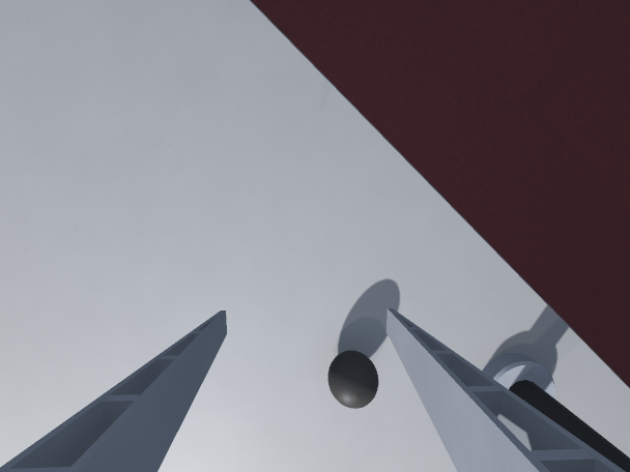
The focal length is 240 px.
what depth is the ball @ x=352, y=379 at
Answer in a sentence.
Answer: The distance from the camera to the ball @ x=352, y=379 is 25.4 cm.
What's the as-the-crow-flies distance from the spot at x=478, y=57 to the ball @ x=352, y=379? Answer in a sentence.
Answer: A string stretched from the spot at x=478, y=57 to the ball @ x=352, y=379 would measure 135.2 cm.
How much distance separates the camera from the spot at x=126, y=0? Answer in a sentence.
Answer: The spot at x=126, y=0 appears at a camera distance of 24.1 cm.
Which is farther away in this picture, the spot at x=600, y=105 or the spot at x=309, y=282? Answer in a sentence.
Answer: As for the spot at x=600, y=105 and the spot at x=309, y=282, the farther away is the spot at x=600, y=105.
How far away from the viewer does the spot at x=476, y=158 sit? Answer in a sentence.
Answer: The spot at x=476, y=158 is at a depth of 107.9 cm.
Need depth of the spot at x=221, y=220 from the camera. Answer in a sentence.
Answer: Judging by eye, the spot at x=221, y=220 is 27.5 cm from the camera.
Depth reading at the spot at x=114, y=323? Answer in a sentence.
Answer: Judging by eye, the spot at x=114, y=323 is 28.4 cm from the camera.
